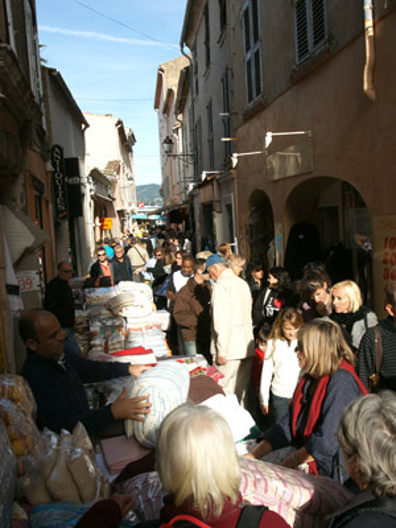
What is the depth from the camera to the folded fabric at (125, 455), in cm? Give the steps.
Edge pixels: (109, 474), (148, 449)
Physical size across the view ≈ 24.2 cm
Size in the image = sqrt((148 - 109)^2 + (474 - 449)^2) = 46 px
Focal length ≈ 510 px
Depth = focal length * physical size / size in the image = 510 * 24.2 / 46 = 268.3 cm
